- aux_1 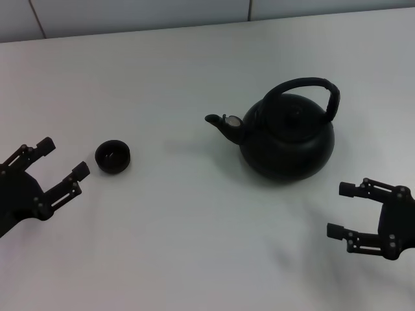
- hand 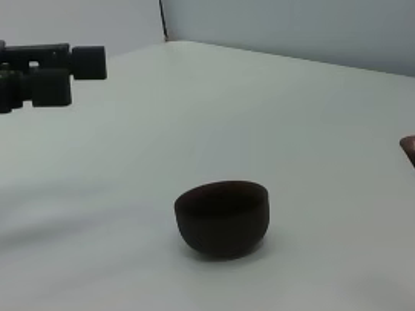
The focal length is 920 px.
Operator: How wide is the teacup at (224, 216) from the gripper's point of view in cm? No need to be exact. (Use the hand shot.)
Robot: 5cm
